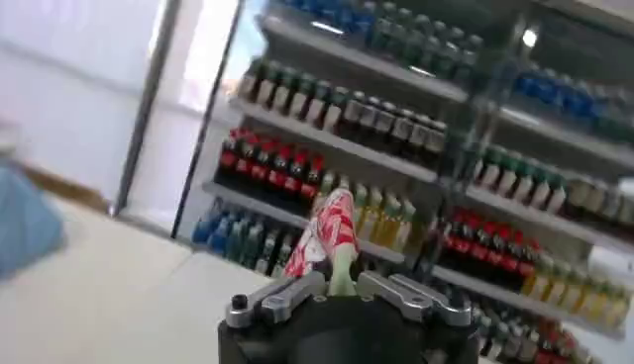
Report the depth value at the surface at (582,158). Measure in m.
1.54 m
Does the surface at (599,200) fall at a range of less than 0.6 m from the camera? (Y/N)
N
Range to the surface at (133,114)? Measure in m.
1.97 m
